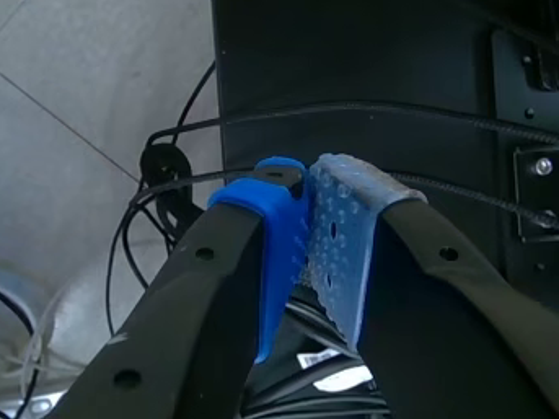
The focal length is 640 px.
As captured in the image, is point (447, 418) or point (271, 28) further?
point (271, 28)

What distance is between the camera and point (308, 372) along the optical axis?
366 mm

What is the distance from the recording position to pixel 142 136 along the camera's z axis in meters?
0.845

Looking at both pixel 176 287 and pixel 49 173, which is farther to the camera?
pixel 49 173

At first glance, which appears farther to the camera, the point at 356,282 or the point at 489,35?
the point at 489,35

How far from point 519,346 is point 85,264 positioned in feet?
2.739

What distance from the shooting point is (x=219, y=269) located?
8.8 centimetres

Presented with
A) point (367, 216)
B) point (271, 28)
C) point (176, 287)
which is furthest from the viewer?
point (271, 28)

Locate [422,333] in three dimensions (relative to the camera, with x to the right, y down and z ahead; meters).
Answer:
(0.020, 0.017, 0.090)

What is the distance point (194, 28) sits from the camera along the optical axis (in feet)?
2.750

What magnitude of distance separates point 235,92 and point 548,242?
0.202m

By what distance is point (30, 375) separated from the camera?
84.0 cm

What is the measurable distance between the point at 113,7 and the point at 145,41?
0.062m

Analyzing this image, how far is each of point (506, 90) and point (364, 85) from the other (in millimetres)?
82

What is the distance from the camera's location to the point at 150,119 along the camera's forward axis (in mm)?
844

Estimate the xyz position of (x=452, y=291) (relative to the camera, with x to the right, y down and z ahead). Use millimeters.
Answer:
(22, 10, 82)

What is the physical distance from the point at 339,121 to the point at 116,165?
1.757 feet

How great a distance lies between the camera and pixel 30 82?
819 mm

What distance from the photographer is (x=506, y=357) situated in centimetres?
7.2

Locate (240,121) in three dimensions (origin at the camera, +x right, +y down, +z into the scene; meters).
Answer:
(-0.022, -0.050, 0.361)

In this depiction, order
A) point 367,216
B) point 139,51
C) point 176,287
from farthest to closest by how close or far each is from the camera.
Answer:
point 139,51, point 367,216, point 176,287

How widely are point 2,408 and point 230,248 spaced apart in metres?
0.859

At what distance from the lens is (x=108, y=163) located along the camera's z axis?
843mm
